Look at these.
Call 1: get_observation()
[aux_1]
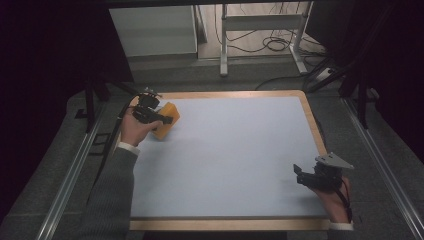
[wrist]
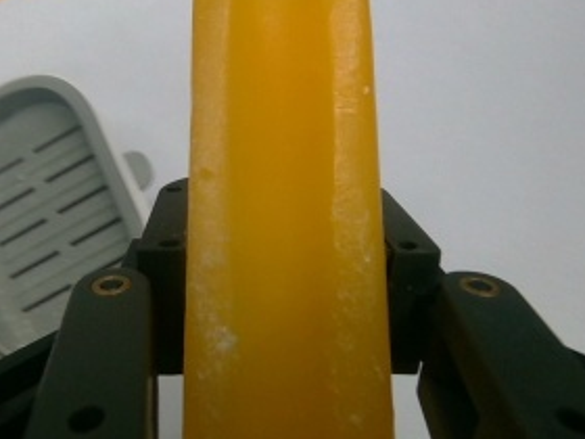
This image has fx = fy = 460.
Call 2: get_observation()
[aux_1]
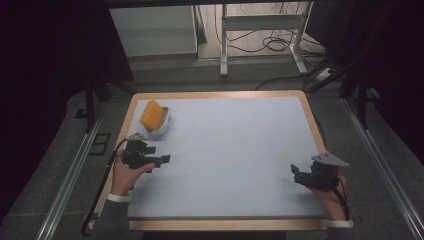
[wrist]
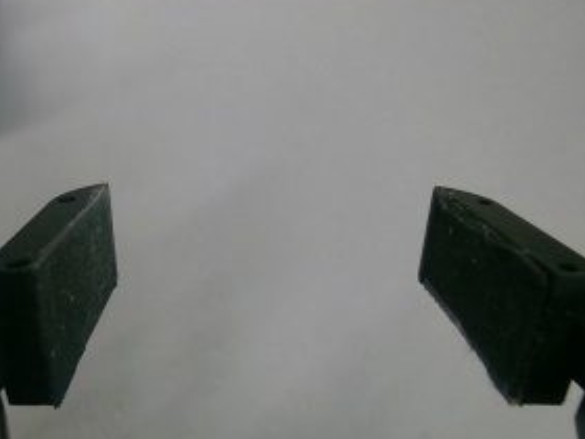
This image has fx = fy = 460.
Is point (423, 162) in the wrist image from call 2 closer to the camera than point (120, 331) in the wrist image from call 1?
No.

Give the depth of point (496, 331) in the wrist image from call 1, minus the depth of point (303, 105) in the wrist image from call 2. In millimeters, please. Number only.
-148

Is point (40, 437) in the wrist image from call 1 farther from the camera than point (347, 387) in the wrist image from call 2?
No.

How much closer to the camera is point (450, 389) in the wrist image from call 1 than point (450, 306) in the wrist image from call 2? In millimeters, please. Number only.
24

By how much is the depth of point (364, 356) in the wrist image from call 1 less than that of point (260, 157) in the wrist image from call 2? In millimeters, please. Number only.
124

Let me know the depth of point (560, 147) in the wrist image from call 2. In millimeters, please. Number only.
263

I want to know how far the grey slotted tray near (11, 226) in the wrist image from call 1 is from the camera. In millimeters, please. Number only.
191

